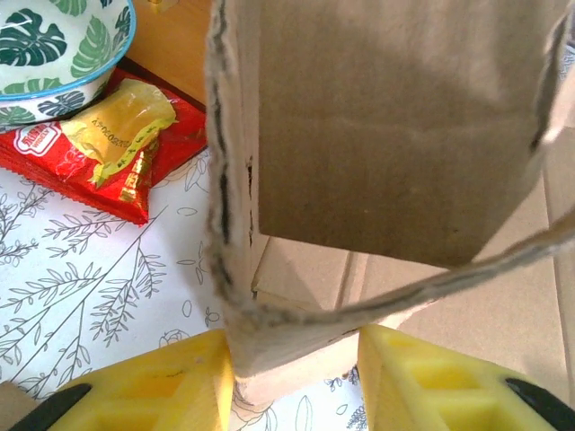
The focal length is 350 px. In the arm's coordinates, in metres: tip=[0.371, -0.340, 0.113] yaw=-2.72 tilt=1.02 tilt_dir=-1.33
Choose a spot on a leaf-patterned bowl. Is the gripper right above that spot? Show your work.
Leaf-patterned bowl: at (63, 47)
Going straight down, the gripper lands at: (247, 379)
Offset right in the image ≈ -0.128 m
Offset up in the image ≈ 0.181 m
Image right, in the arm's axes = (cos(yaw), sin(yaw)) = (cos(-2.72), sin(-2.72)) = (-0.912, -0.409)
Image up, in the arm's axes = (-sin(yaw), cos(yaw)) = (0.409, -0.912)
Move = offset right * image right + offset up * image up = -0.128 * (-0.912, -0.409) + 0.181 * (0.409, -0.912) = (0.191, -0.113) m
Target = tip + move = (0.371, -0.340) + (0.191, -0.113) = (0.562, -0.453) m
Distance to move = sqrt(0.191^2 + (-0.113)^2) = 0.222 m
Lined up (within 0.02 m)? 0.222 >= 0.02, so no
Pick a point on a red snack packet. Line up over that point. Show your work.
Red snack packet: at (102, 157)
Going straight down, the gripper lands at: (247, 379)
Offset right in the image ≈ -0.084 m
Offset up in the image ≈ 0.100 m
Image right, in the arm's axes = (cos(yaw), sin(yaw)) = (cos(-2.72), sin(-2.72)) = (-0.912, -0.409)
Image up, in the arm's axes = (-sin(yaw), cos(yaw)) = (0.409, -0.912)
Move = offset right * image right + offset up * image up = -0.084 * (-0.912, -0.409) + 0.100 * (0.409, -0.912) = (0.118, -0.057) m
Target = tip + move = (0.371, -0.340) + (0.118, -0.057) = (0.489, -0.397) m
Distance to move = sqrt(0.118^2 + (-0.057)^2) = 0.131 m
Lined up before moving (within 0.02 m)? 0.131 >= 0.02, so no
